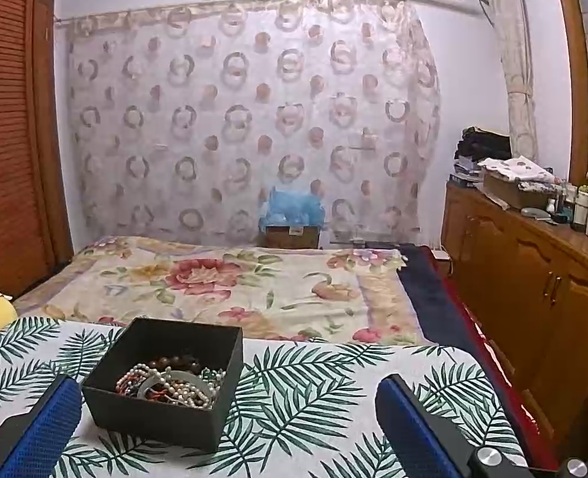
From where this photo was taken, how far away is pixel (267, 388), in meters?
0.362 meters
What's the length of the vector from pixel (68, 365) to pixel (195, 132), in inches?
74.9 inches
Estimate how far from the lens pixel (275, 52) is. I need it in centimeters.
194.4 centimeters
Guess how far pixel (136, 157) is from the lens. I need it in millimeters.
2075 millimeters
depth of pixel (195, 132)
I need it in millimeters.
2060 millimeters
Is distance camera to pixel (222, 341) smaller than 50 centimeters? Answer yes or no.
Yes
